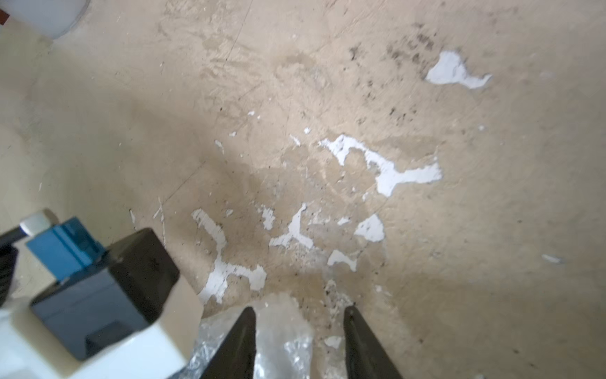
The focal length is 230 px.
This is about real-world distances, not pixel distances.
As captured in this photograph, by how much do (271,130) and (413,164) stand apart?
0.303ft

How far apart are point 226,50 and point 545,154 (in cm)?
21.8

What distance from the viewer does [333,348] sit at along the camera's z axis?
125 mm

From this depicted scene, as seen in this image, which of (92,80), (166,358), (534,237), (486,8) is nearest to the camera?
(166,358)

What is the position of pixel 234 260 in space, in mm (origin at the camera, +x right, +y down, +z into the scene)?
(-44, 43, 151)

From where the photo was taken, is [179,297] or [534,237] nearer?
[179,297]

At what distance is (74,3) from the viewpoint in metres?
0.26

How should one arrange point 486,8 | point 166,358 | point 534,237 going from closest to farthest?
point 166,358 < point 534,237 < point 486,8

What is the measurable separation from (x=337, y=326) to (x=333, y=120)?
0.11 meters

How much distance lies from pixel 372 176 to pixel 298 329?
0.298 ft

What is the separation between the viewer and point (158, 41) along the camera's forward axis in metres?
0.22

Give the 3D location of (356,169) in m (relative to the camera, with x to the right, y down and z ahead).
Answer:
(0.032, -0.012, 0.142)

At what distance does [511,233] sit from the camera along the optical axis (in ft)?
0.38

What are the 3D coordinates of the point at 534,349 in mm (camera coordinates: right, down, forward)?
(99, 64, 105)

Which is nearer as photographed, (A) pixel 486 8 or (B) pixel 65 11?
(A) pixel 486 8

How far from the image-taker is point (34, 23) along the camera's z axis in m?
0.26

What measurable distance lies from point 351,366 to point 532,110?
0.14m

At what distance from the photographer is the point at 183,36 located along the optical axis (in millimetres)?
212

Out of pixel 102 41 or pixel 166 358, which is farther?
pixel 102 41

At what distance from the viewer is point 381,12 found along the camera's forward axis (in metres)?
0.16

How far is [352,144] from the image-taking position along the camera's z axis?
5.73 inches

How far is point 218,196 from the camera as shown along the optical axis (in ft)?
0.54

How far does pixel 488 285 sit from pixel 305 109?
0.13 metres
